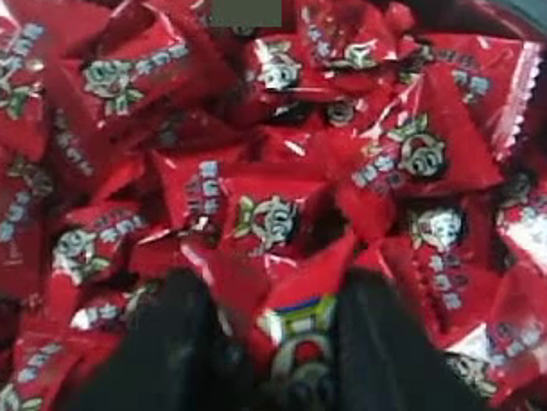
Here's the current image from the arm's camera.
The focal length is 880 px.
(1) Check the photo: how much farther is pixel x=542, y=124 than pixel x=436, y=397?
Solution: About 130 millimetres.
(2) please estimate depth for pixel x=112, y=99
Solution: About 218 millimetres.
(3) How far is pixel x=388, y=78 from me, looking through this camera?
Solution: About 218 millimetres.
